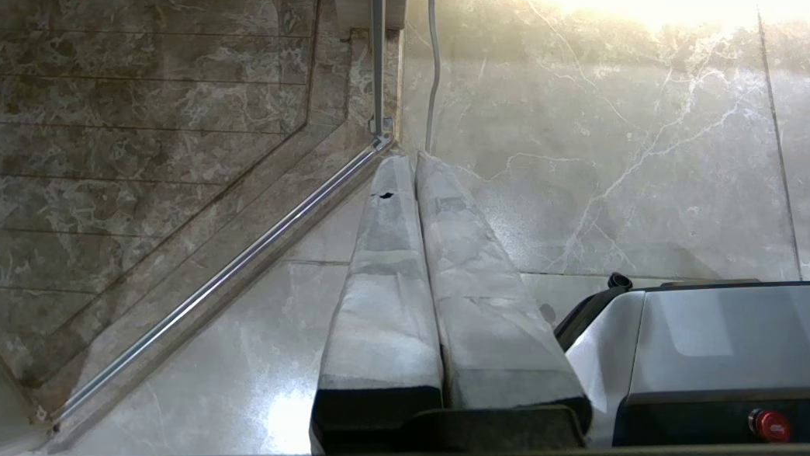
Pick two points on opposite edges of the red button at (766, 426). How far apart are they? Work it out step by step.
True size ≈ 3.1 cm
Edges: (750, 426), (790, 426)
Apparent size = 790 - 750 = 40 px
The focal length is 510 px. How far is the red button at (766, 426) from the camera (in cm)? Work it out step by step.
Depth = focal length * true size / apparent size = 510 * 3.1 / 40 = 39.5 cm
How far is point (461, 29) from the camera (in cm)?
77.0
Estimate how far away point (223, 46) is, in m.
0.76
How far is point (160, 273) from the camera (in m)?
0.66
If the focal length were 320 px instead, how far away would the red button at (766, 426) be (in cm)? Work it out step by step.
Depth = focal length * true size / apparent size = 320 * 3.1 / 40 = 24.8 cm
